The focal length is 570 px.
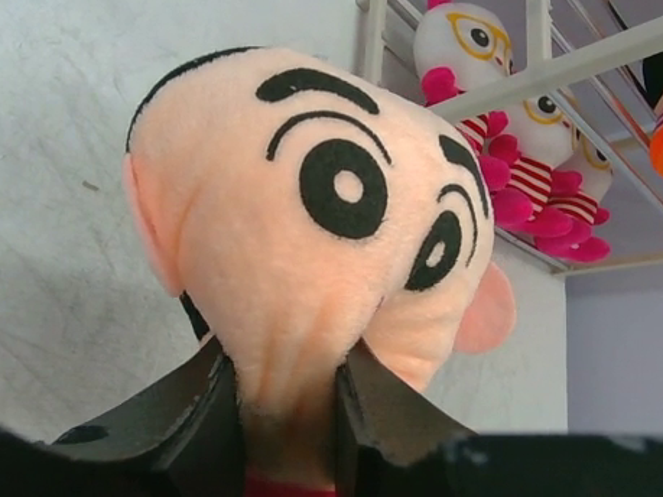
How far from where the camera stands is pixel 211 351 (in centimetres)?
11.1

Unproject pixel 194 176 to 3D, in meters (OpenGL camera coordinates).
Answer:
(-0.028, 0.015, -0.115)

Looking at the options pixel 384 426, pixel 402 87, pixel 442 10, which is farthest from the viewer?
pixel 402 87

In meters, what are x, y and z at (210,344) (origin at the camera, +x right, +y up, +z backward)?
(-0.025, -0.020, -0.116)

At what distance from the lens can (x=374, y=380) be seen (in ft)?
0.32

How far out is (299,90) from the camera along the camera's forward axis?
0.12m

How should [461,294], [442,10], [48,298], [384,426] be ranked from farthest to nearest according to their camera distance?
[442,10]
[48,298]
[461,294]
[384,426]

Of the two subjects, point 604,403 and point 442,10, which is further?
point 604,403

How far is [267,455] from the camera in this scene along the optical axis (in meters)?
0.12

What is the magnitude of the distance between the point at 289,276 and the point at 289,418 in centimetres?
3.0

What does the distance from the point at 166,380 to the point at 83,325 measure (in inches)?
10.66

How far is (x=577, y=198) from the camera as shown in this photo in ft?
2.32

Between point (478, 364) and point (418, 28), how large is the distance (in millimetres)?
367

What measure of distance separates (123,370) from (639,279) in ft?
2.55

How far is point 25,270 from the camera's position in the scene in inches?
12.50

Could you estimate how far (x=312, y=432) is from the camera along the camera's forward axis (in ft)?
0.38

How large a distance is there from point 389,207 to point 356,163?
0.038 feet

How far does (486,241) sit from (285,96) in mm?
68

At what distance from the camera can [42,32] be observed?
346mm

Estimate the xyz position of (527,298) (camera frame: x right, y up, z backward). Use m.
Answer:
(0.261, -0.067, -0.761)

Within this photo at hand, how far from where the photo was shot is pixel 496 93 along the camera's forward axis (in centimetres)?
42.4

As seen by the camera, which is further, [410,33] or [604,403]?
[604,403]

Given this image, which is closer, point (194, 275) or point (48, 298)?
point (194, 275)
